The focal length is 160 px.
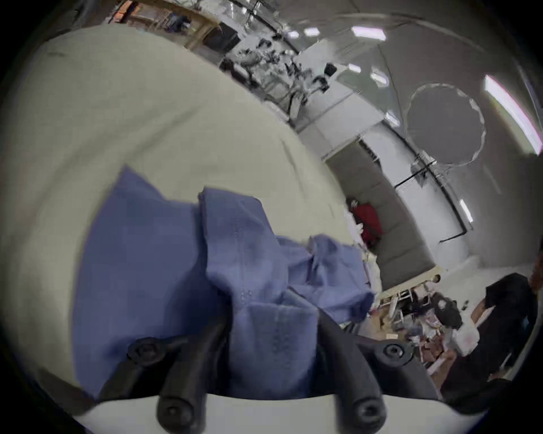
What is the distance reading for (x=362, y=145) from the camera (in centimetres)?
383.1

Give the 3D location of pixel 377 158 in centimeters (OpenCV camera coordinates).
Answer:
(277.4, -154.6, 346.6)

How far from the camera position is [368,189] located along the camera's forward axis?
962mm

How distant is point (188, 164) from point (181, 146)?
1.25 inches

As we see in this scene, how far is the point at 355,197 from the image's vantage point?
1012 millimetres

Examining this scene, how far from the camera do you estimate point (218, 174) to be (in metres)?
0.204

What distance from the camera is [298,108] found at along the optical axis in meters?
2.227

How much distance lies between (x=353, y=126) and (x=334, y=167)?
77.92 inches

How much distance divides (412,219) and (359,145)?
727 mm

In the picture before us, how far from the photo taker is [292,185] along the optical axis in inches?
15.32

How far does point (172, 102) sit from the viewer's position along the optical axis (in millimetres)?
196

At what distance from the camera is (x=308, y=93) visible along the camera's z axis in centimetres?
191.0

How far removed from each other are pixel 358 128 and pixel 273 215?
9.958 feet

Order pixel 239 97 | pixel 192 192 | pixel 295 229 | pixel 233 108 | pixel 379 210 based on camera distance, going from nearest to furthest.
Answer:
pixel 192 192 < pixel 295 229 < pixel 233 108 < pixel 239 97 < pixel 379 210

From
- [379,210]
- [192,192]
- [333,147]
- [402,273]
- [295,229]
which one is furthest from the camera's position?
[333,147]

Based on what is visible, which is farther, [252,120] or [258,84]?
[258,84]

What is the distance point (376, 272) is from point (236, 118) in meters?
0.909

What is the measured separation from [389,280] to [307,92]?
99.65 inches

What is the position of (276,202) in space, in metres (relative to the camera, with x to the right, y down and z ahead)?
(0.009, -0.028, 0.286)

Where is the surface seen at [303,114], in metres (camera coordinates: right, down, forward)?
(0.732, -2.416, 3.214)

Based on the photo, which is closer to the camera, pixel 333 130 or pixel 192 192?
pixel 192 192

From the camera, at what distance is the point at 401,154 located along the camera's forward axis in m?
4.849

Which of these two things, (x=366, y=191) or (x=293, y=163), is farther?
(x=366, y=191)
